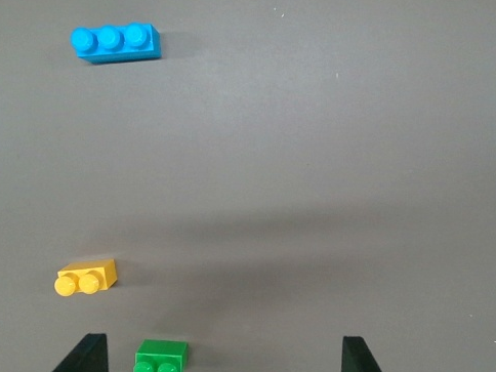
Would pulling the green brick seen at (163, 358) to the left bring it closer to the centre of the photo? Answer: no
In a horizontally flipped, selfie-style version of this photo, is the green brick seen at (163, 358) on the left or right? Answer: right
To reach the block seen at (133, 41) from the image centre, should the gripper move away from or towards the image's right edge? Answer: away from
